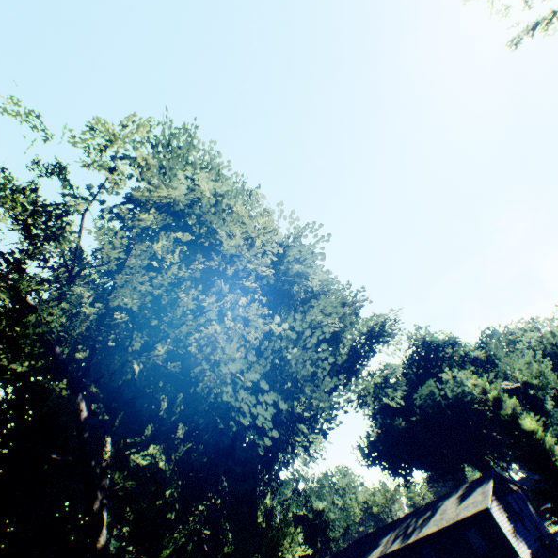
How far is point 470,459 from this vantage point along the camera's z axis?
4055 centimetres

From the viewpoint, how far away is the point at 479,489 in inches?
1136

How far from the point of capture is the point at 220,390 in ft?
48.5

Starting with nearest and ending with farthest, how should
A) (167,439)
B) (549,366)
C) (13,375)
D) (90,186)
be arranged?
(13,375), (167,439), (90,186), (549,366)

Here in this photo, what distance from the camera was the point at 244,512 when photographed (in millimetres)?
21527

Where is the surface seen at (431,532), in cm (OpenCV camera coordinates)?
(1405, 2331, 2794)

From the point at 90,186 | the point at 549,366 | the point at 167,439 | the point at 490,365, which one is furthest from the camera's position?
the point at 490,365

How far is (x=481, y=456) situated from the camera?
138 feet

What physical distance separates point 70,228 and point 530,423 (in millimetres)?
44662

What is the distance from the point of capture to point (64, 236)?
9.62 metres

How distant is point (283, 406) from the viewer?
1296 cm

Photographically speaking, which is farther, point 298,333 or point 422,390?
point 422,390

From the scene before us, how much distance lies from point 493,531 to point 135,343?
110 feet

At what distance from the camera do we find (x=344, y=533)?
62.3 metres

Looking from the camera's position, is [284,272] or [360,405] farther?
[360,405]

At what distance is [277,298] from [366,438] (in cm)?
3153

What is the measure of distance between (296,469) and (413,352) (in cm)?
4011

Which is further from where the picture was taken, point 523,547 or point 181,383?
point 523,547

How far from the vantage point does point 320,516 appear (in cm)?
5929

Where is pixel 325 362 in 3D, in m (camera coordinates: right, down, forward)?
(2.97, 5.37, 19.35)

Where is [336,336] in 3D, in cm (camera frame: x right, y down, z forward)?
(639, 638, 3346)

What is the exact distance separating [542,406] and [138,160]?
5974 cm

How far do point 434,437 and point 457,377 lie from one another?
8.95 metres
